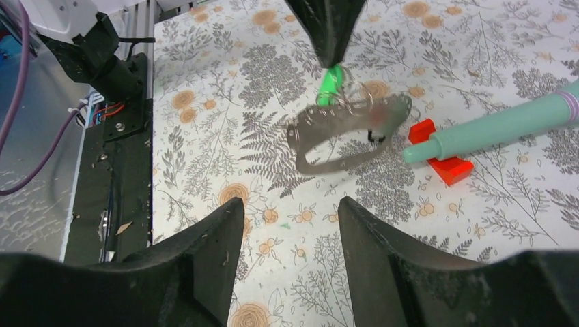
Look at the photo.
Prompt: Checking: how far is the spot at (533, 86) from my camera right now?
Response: About 36 centimetres.

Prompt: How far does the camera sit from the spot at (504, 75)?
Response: About 38 centimetres.

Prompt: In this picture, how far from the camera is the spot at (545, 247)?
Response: About 28 centimetres.

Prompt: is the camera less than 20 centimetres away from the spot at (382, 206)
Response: No.

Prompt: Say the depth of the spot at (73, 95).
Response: About 56 centimetres.

